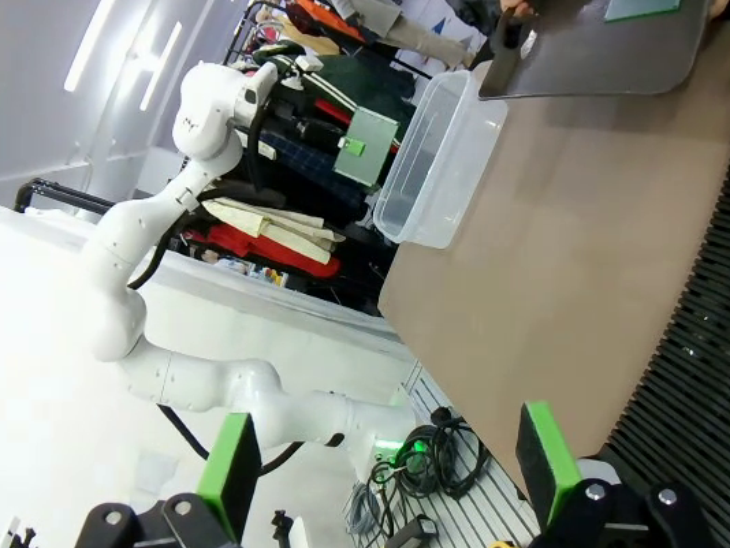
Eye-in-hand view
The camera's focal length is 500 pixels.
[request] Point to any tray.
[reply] (585, 37)
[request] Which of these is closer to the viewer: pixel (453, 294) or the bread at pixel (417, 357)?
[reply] The camera can't see the bread from here.
